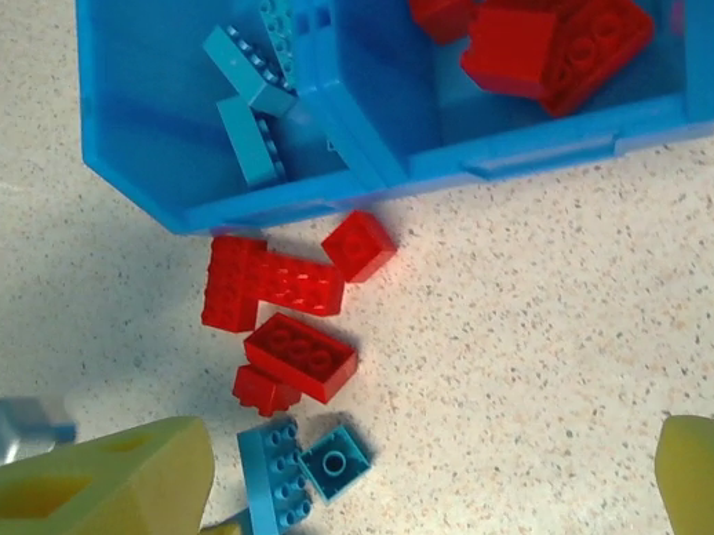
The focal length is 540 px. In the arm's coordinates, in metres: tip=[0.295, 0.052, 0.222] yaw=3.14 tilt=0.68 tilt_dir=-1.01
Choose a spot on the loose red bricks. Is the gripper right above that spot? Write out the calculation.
Loose red bricks: pixel (280, 286)
Where the gripper would land: (590, 343)
Gap right in the image ≈ -0.186 m
Gap up in the image ≈ 0.033 m
Image right, in the arm's axes = (cos(yaw), sin(yaw)) = (cos(3.14), sin(3.14)) = (-1.000, 0.002)
Image up, in the arm's axes = (-sin(yaw), cos(yaw)) = (-0.002, -1.000)
Move = gap right * image right + gap up * image up = -0.186 * (-1.000, 0.002) + 0.033 * (-0.002, -1.000) = (0.186, -0.033) m
Goal = tip + move = (0.295, 0.052) + (0.186, -0.033) = (0.481, 0.019) m
Length of the move = sqrt(0.186^2 + (-0.033)^2) = 0.189 m
Lined up (within 0.02 m)? 0.189 >= 0.02, so no
